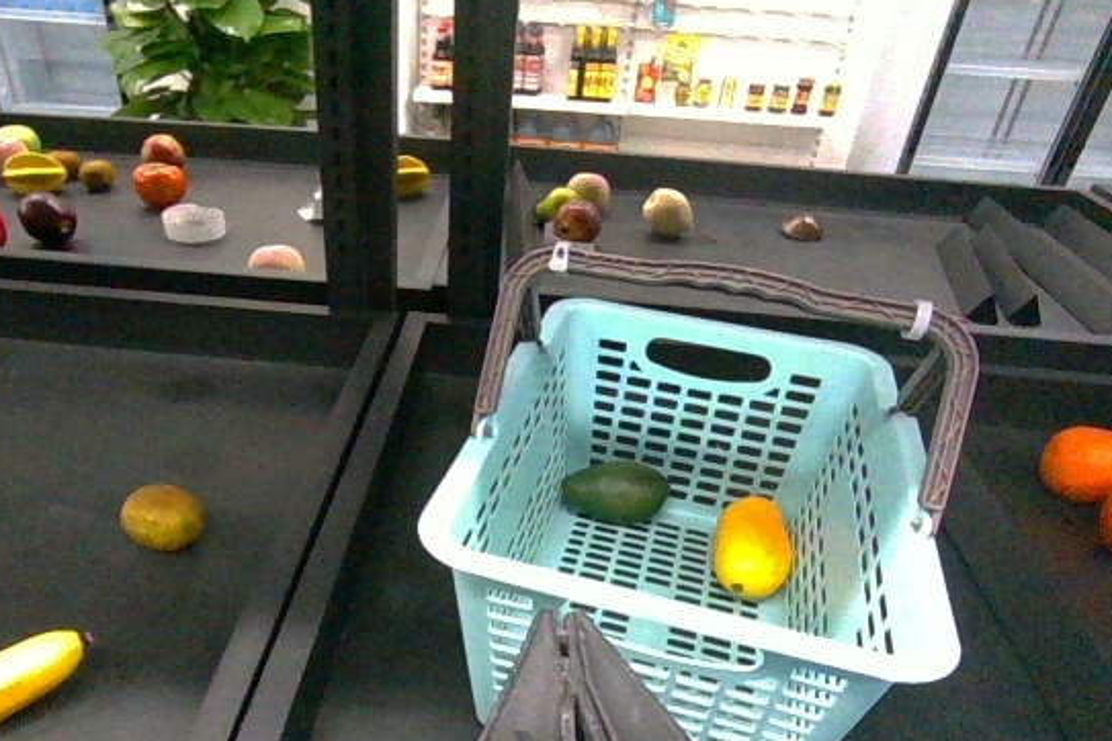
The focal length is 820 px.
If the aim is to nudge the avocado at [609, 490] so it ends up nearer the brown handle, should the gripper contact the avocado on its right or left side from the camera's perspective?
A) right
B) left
B)
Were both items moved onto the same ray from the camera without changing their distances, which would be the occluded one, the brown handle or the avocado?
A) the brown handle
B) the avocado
B)
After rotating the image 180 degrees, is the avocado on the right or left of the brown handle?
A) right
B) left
A)
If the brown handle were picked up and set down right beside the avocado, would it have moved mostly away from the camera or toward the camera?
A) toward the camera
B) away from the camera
B)
